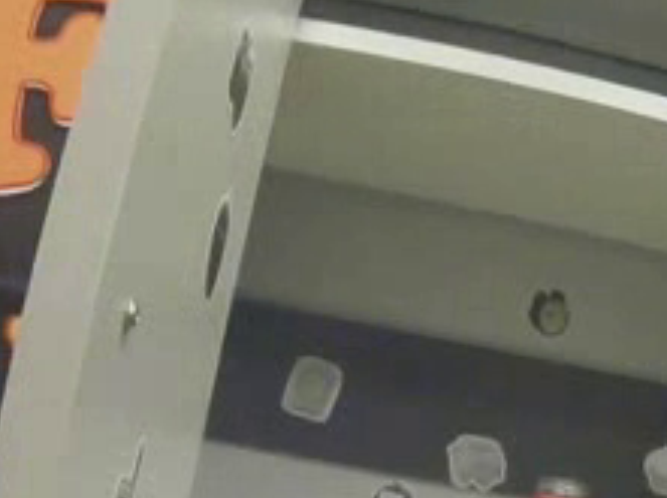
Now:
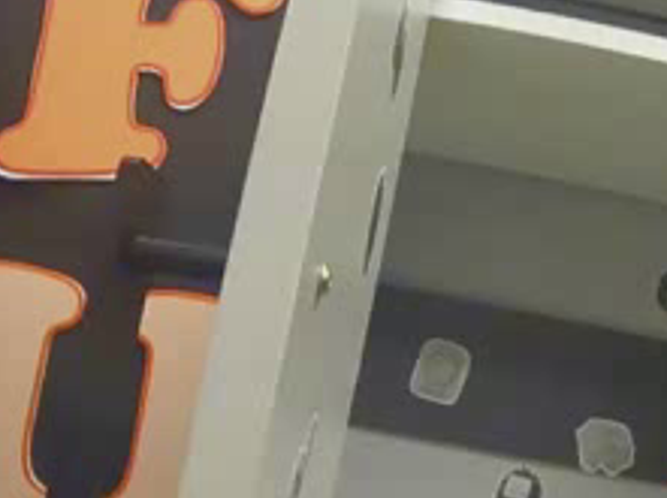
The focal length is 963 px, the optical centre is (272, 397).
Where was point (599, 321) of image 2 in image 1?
[470, 339]
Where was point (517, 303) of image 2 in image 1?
[387, 321]
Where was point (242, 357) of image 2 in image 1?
[31, 390]
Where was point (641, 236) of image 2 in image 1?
[512, 255]
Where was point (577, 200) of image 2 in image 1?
[449, 219]
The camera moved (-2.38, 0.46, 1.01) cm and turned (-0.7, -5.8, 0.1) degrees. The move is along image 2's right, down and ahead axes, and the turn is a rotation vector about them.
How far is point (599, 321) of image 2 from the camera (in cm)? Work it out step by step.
Match in image 1: (470, 339)
Lens distortion: too large to triangulate
Estimated depth ~ 69.3 cm
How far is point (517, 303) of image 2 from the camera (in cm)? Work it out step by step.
Match in image 1: (387, 321)
Lens distortion: too large to triangulate
Estimated depth ~ 70.0 cm
